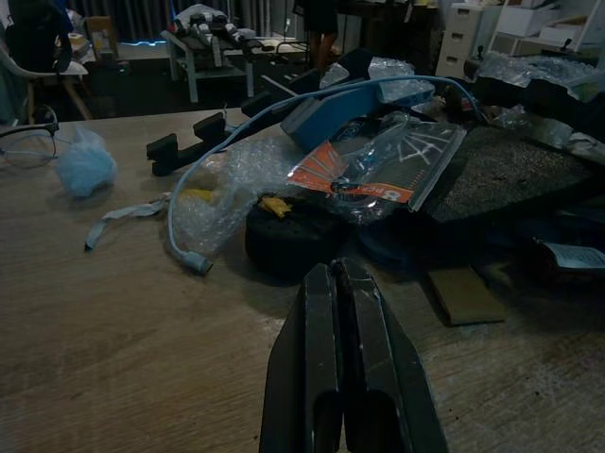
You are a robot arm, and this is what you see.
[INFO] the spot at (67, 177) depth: 13.0 in
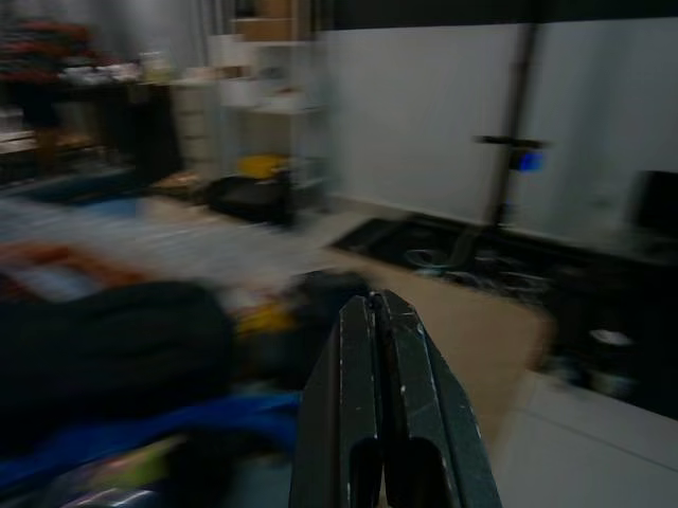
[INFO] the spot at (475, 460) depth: 2.4 in
